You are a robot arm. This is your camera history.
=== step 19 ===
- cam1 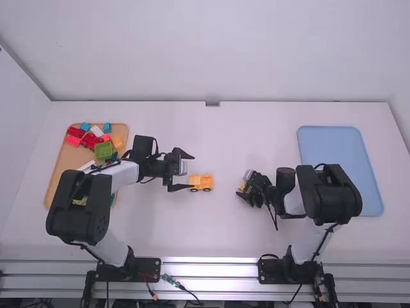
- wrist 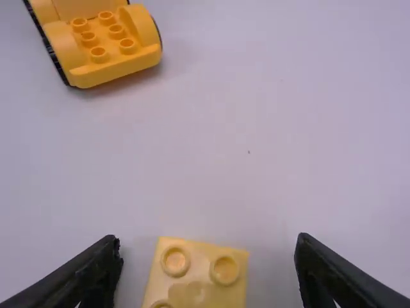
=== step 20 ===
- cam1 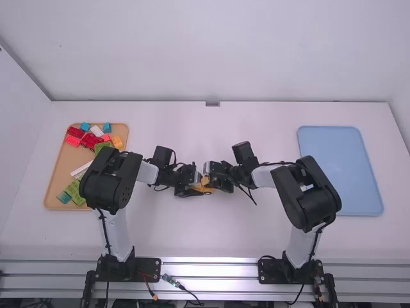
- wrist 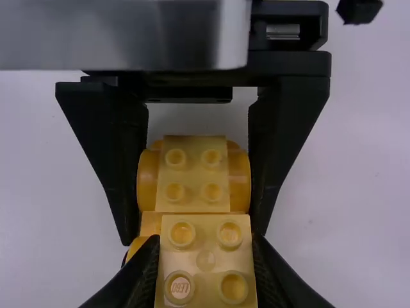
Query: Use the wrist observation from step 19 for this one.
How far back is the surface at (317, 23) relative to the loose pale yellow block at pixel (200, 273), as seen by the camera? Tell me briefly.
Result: Around 126 mm deeper.
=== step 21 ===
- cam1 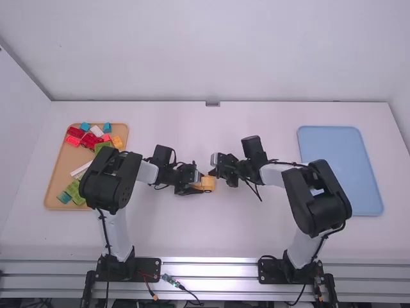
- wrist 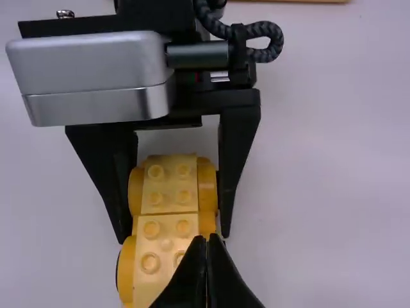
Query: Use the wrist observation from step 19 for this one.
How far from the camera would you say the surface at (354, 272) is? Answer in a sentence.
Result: I'd estimate 64 mm.
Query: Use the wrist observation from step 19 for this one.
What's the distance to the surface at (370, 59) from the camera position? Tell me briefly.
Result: Close to 185 mm.
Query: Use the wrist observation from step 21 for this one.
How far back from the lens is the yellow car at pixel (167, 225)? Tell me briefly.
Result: Around 134 mm.
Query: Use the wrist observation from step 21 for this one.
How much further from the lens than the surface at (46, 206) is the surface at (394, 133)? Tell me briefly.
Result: 53 mm.
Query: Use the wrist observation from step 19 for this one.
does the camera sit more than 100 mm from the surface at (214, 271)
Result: Nope
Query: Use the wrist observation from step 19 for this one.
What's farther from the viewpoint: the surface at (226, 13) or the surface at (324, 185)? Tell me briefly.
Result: The surface at (226, 13), I'd say.
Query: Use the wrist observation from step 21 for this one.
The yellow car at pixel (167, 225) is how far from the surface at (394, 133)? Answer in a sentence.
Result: My estimate is 226 mm.
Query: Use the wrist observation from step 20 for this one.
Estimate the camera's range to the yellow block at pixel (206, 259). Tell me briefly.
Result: Around 84 mm.
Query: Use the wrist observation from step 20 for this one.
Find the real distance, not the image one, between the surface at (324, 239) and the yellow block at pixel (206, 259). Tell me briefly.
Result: Close to 89 mm.
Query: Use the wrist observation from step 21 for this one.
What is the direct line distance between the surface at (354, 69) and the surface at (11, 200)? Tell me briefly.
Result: Somewhere around 349 mm.
